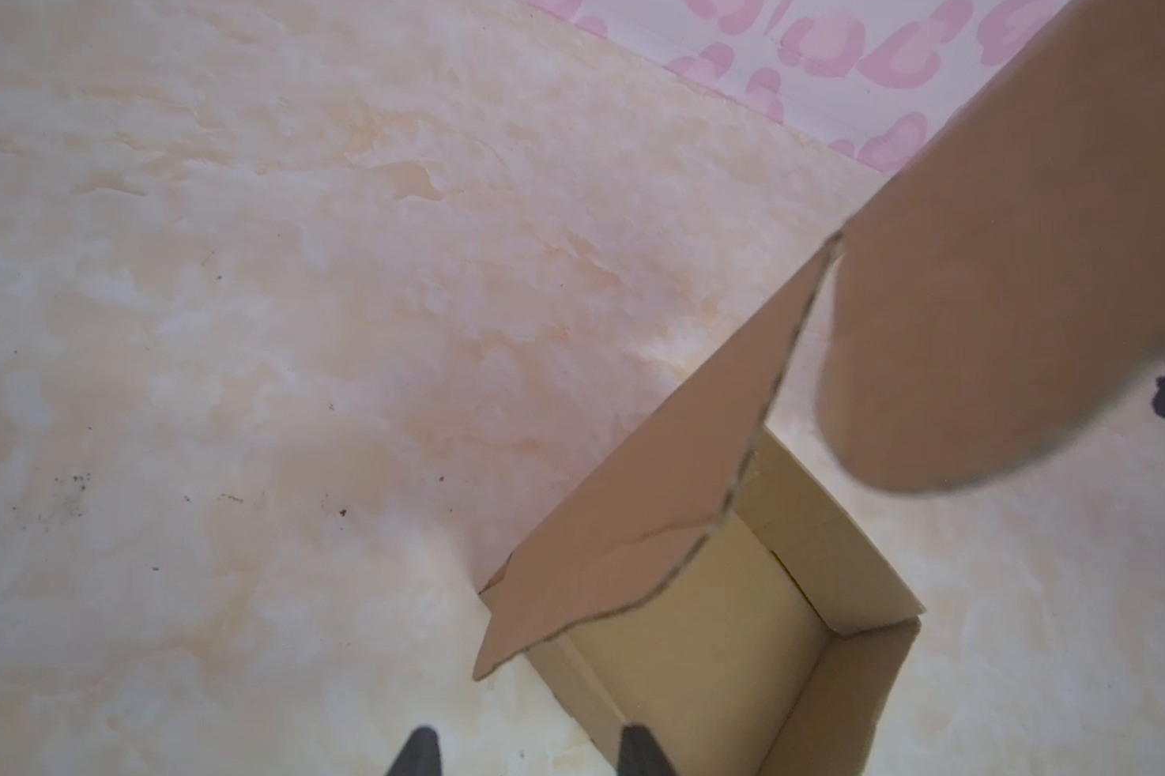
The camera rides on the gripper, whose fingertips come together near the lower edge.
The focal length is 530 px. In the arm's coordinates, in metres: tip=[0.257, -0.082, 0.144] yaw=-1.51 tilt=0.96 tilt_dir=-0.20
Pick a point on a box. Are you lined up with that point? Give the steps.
Box: at (703, 607)
Spot straight below the gripper: (401, 744)
Error right in the picture ≈ 0.151 m
Error up in the picture ≈ 0.057 m
Picture right, in the arm's axes = (cos(yaw), sin(yaw)) = (cos(-1.51), sin(-1.51)) = (0.061, -0.998)
Picture up, in the arm's axes = (-sin(yaw), cos(yaw)) = (0.998, 0.061)
Move = error right × picture right + error up × picture up = 0.151 × (0.061, -0.998) + 0.057 × (0.998, 0.061) = (0.066, -0.147) m
Goal = tip + move = (0.257, -0.082) + (0.066, -0.147) = (0.323, -0.229) m
Length of the move = √(0.066² + (-0.147)²) = 0.161 m
Lined up (within 0.02 m)? 0.161 ≥ 0.02, so no
